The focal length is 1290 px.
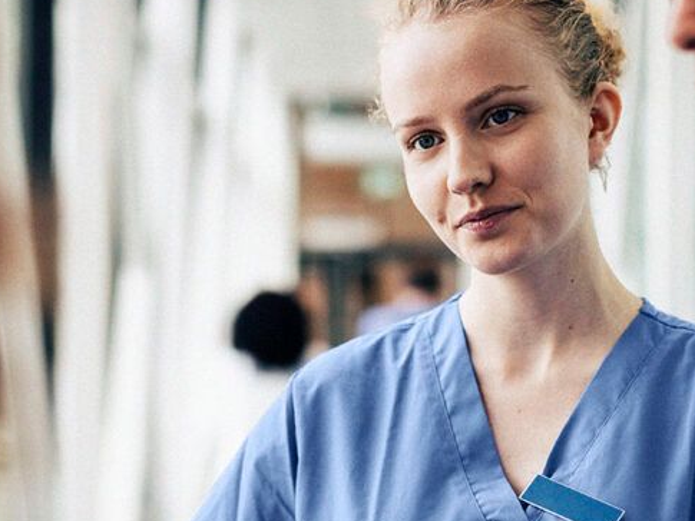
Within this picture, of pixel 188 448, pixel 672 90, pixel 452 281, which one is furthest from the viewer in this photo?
pixel 452 281

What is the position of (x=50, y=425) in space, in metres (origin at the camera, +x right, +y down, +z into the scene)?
(-0.65, 0.36, 2.80)

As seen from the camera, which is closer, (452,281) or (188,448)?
(188,448)

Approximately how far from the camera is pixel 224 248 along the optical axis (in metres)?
7.39

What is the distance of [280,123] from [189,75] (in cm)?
449

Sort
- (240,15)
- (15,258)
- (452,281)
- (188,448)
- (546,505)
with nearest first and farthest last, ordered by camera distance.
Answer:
1. (15,258)
2. (546,505)
3. (188,448)
4. (240,15)
5. (452,281)

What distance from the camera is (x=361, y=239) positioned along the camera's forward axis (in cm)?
1079

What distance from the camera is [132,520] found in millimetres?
4044

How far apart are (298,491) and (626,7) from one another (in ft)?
10.9

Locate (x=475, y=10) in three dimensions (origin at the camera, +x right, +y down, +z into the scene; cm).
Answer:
(12, -24, 124)

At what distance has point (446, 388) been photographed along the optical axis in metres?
1.29

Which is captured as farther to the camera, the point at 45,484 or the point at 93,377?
the point at 93,377

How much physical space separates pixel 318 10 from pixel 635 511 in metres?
6.21

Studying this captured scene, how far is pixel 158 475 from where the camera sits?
459 cm

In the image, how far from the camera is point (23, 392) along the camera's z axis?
2462 mm

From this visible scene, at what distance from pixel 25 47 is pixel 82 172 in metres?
0.33

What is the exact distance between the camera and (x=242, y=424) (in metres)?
3.99

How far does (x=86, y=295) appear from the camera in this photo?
128 inches

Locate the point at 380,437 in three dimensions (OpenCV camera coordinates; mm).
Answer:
(32, 174, 1267)

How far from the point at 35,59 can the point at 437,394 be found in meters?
2.20

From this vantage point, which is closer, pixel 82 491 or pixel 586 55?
pixel 586 55

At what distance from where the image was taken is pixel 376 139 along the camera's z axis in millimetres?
10746

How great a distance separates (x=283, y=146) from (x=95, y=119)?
703 cm
